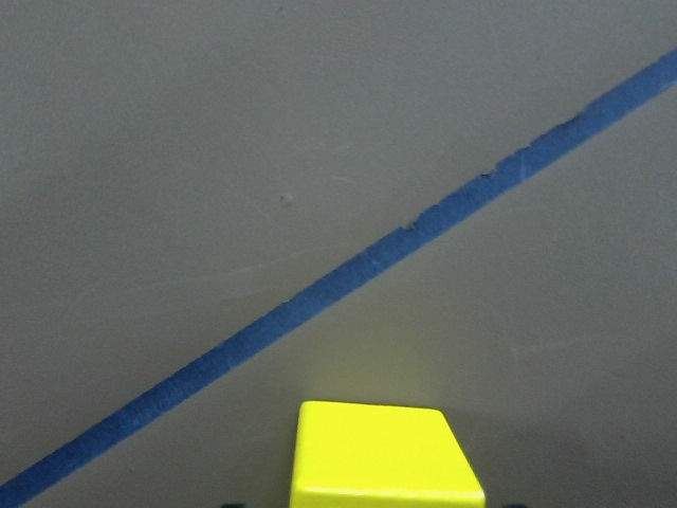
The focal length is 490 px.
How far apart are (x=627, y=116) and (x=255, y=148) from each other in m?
0.123

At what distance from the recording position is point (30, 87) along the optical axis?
152mm

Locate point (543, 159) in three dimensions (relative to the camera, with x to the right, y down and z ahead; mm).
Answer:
(68, -32, 163)

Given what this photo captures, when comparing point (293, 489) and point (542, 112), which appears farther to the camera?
point (542, 112)

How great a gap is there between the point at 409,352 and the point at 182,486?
0.093 metres

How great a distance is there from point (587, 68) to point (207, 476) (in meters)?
0.189

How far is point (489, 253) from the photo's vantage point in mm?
166

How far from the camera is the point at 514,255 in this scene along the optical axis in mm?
167

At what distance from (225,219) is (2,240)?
0.072m

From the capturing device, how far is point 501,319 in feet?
0.556

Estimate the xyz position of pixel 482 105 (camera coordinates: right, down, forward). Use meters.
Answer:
(0.047, -0.049, 0.159)

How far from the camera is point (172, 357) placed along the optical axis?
0.546 feet

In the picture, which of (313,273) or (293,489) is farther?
(313,273)

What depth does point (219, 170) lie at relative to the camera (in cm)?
15.9

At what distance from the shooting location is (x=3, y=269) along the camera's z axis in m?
0.160

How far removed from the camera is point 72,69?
0.152 m

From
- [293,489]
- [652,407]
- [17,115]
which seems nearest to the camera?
[293,489]

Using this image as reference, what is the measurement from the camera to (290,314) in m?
0.166

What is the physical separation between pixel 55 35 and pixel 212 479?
0.155 metres

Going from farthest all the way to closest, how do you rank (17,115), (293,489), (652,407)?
(652,407) → (17,115) → (293,489)

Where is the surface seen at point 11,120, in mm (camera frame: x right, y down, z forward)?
(-103, -43, 154)

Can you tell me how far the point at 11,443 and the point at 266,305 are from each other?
101 millimetres

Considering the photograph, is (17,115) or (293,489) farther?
(17,115)
